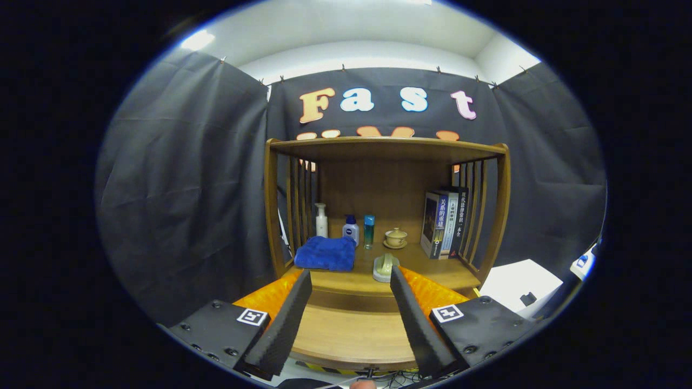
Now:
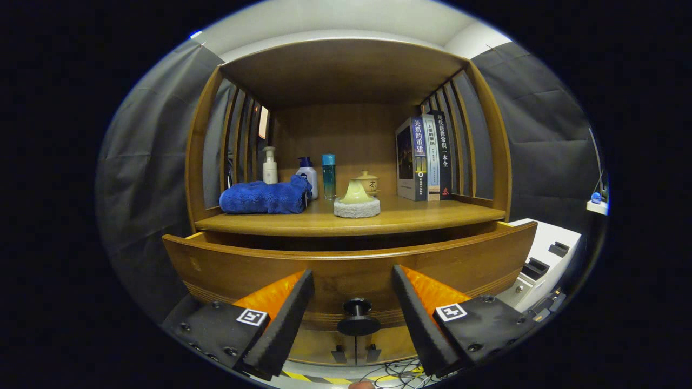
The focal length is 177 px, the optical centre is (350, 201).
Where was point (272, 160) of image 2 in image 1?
[323, 215]
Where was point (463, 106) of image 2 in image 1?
[483, 192]
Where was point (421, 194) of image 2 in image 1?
[435, 255]
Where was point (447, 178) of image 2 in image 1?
[457, 243]
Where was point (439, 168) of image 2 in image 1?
[452, 238]
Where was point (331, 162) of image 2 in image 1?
[371, 223]
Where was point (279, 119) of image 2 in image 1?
[325, 170]
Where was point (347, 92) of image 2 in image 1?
[388, 158]
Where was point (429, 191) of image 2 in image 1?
[441, 253]
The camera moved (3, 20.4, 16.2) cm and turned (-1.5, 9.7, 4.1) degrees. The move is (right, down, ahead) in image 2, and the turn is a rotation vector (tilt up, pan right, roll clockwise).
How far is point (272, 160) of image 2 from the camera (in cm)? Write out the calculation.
In image 1: (323, 215)
Lens distortion: too large to triangulate
Depth ~ 51.5 cm
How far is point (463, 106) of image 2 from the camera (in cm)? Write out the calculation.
In image 1: (483, 192)
Lens distortion: too large to triangulate
Depth ~ 31.3 cm
